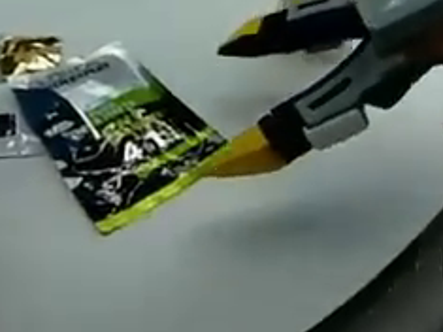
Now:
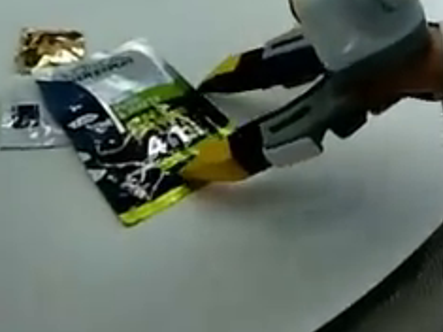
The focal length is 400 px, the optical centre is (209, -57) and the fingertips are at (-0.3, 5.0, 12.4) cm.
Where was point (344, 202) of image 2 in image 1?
[335, 202]
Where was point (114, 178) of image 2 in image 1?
[90, 185]
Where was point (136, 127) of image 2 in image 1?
[111, 133]
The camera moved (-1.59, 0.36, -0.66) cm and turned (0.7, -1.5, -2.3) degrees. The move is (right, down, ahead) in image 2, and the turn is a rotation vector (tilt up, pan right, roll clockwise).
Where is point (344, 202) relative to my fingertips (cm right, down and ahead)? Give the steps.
In image 1: (335, 202)
Lens distortion: too large to triangulate
Depth by eye ≈ 23.2 cm
Right of the camera ≈ 9.7 cm
Down from the camera ≈ 18.7 cm
Offset = (right, down, depth) − fingertips = (9.7, 18.7, 23.2) − (-0.3, 5.0, 12.4) = (10.0, 13.7, 10.8) cm
Is that point where the fingertips would close? no
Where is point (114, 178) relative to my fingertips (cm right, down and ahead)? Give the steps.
In image 1: (90, 185)
Lens distortion: too large to triangulate
Depth by eye ≈ 23.7 cm
Right of the camera ≈ -6.6 cm
Down from the camera ≈ 16.3 cm
Offset = (right, down, depth) − fingertips = (-6.6, 16.3, 23.7) − (-0.3, 5.0, 12.4) = (-6.3, 11.3, 11.3) cm
Is that point where the fingertips would close? no
